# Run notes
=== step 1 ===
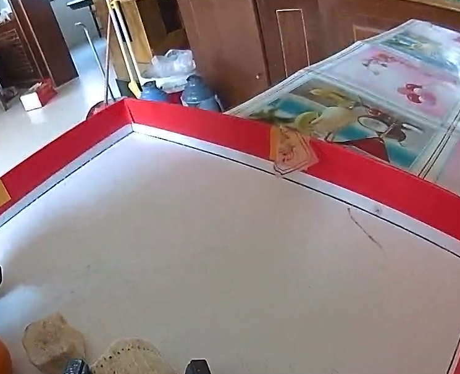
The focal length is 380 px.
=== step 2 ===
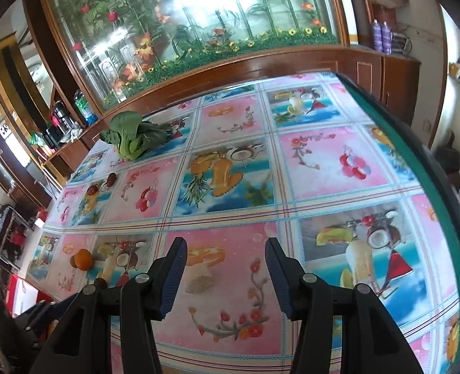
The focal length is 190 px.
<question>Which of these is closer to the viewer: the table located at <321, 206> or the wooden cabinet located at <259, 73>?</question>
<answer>table</answer>
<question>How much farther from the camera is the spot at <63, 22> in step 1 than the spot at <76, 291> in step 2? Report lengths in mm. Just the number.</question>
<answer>3350</answer>
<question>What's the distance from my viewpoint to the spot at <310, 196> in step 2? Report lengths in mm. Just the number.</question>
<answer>188</answer>
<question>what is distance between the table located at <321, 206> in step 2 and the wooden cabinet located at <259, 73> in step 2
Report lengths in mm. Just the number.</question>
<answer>1031</answer>
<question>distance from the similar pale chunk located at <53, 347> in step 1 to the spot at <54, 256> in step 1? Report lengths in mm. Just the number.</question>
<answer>72</answer>
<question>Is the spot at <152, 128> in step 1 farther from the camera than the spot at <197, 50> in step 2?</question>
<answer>No</answer>
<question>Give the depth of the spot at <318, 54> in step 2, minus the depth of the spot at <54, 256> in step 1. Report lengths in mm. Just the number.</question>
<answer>636</answer>
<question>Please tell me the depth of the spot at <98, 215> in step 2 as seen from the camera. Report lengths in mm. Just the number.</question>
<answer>277</answer>
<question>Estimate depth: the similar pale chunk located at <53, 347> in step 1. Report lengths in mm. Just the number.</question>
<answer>118</answer>
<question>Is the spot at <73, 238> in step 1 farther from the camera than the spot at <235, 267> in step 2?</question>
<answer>Yes</answer>
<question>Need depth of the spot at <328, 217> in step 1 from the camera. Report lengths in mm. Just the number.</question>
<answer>186</answer>
